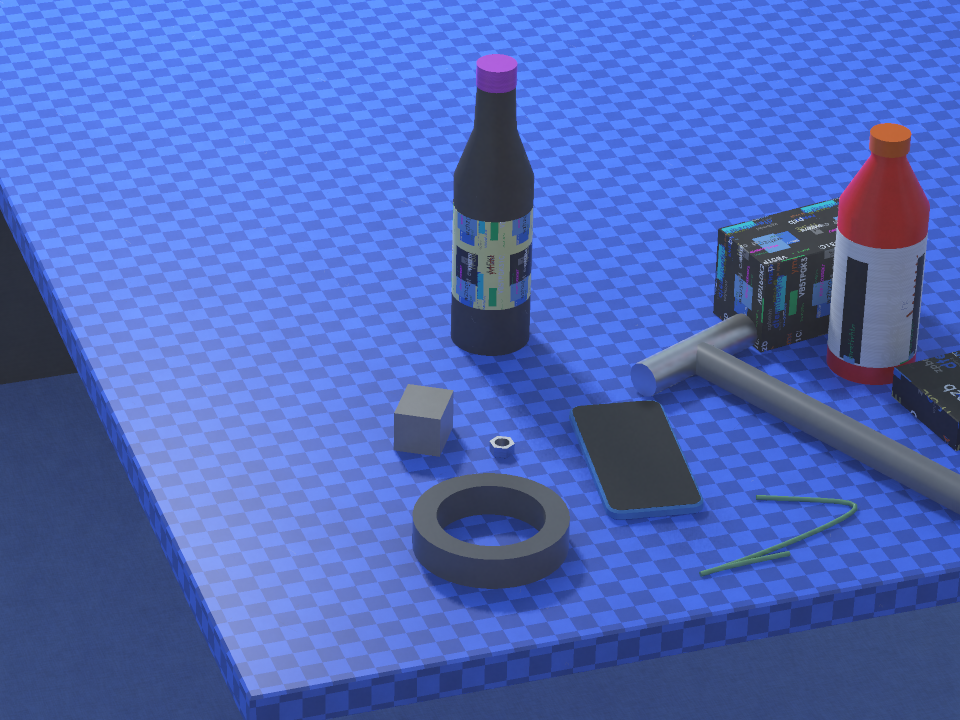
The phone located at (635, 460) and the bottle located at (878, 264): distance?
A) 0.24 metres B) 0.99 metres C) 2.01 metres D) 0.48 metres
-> A
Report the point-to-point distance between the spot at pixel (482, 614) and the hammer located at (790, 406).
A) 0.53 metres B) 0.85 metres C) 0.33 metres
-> C
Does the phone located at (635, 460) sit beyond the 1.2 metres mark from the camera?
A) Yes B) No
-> A
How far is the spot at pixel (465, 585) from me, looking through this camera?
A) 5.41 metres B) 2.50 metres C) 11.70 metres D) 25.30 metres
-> B
